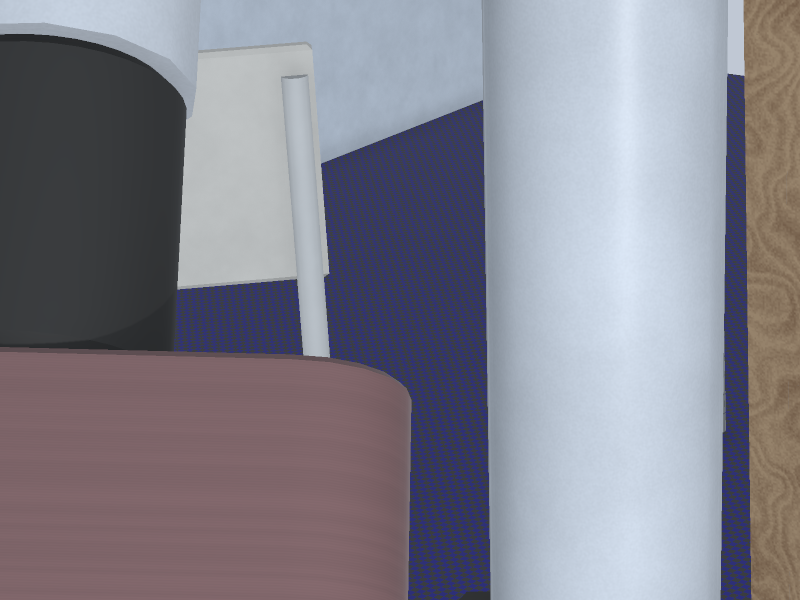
The camera depth at the point at (382,471) is 434 mm.
The point at (189,359) has a depth from the camera of 431 mm.
Between the point at (485,375) and the point at (189,359), the distance is 3427 mm.
The camera sees the point at (735,189) at a depth of 4665 mm.
The point at (485,375) appears at a camera distance of 3852 mm.
Depth comparison of the point at (83,71) and the point at (777,488): the farther is the point at (777,488).
The point at (152,201) lies at roughly 457 mm from the camera.
The actual distance between the point at (83,71) and the point at (735,189) is close to 4273 mm.
